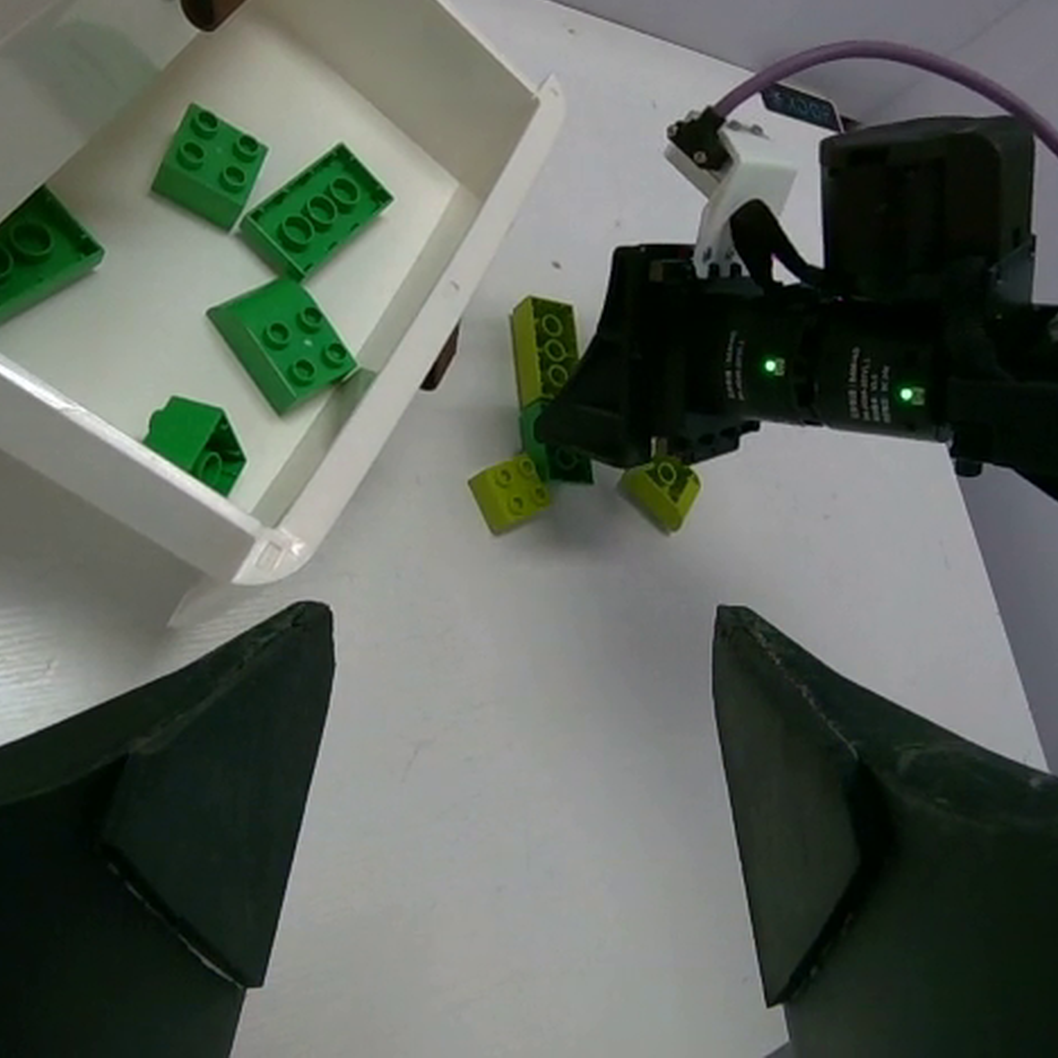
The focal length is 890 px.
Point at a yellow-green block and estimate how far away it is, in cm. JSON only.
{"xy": [509, 491], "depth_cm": 47.4}
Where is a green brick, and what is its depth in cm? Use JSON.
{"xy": [333, 197], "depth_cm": 36.8}
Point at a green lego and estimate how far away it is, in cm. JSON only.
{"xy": [213, 163], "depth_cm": 33.0}
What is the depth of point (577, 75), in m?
0.629
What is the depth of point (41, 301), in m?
0.300
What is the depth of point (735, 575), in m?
0.577
